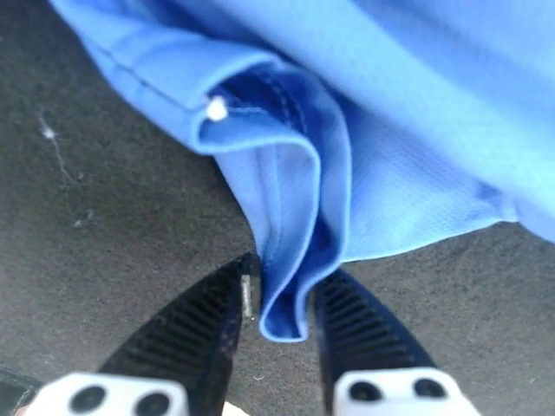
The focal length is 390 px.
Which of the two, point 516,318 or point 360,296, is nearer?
point 360,296

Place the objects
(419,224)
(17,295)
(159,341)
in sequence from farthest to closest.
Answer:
(17,295) → (419,224) → (159,341)

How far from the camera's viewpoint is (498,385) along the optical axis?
18.7 centimetres

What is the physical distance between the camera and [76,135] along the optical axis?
130mm

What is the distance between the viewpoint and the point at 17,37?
4.46 inches

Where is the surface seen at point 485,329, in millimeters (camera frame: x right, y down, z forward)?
(88, 54, 165)

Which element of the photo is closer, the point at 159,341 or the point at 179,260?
the point at 159,341

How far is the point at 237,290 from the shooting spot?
11.3 centimetres

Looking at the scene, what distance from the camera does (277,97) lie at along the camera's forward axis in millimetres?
107

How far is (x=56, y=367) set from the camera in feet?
0.69

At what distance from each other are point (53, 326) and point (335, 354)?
0.523 feet

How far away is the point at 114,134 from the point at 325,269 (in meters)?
0.08

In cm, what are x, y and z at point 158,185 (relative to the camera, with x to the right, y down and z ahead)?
(-4.0, -0.5, 13.8)

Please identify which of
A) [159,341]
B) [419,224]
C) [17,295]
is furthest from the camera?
[17,295]

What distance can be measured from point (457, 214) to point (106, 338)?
0.17 m

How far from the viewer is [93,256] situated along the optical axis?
161 mm

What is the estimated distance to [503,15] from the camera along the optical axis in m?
0.10

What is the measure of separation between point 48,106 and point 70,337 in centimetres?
12.3

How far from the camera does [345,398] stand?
0.245 ft

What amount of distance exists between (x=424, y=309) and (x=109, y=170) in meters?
0.13

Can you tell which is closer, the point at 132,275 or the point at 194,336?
the point at 194,336

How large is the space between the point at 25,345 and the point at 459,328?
209 millimetres

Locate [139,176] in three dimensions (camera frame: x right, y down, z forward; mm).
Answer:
(-47, -9, 136)
